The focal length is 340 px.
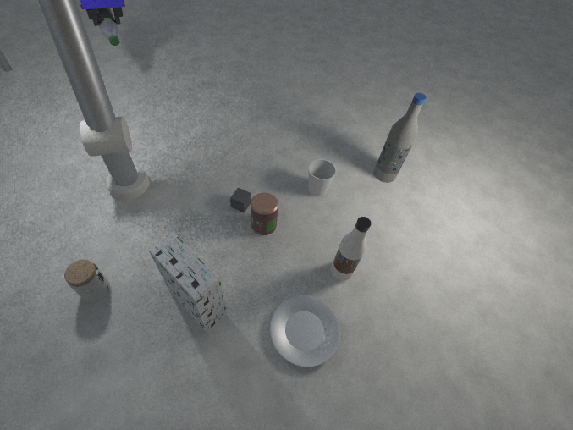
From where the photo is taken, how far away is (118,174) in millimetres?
940

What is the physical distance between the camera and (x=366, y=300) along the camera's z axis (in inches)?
34.26

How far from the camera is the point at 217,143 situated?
45.80 inches

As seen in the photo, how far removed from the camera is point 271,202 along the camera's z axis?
89.2 cm

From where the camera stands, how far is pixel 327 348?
2.563 ft

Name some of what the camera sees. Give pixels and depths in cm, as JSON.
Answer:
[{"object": "jar", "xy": [87, 280], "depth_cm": 74.1}, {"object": "box", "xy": [190, 280], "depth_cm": 64.5}, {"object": "can", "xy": [264, 213], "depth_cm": 87.2}, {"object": "cup", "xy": [320, 172], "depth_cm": 105.5}]

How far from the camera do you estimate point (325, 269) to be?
912 mm

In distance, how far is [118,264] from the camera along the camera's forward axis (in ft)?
2.866

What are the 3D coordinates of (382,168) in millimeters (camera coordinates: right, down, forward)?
(306, -145, 1077)

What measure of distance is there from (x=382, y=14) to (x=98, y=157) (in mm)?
1620

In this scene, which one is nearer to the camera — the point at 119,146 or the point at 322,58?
the point at 119,146

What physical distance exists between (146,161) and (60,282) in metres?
0.443

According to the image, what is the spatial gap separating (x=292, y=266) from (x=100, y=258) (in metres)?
0.509

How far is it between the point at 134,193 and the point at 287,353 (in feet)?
2.053

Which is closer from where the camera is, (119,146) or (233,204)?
(119,146)

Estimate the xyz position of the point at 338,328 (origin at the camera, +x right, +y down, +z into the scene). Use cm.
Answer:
(12.3, 27.0, 80.6)

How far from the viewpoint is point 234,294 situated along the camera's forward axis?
2.795ft

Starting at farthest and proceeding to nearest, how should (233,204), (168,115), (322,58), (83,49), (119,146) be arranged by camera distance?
(322,58) > (168,115) > (233,204) > (119,146) > (83,49)
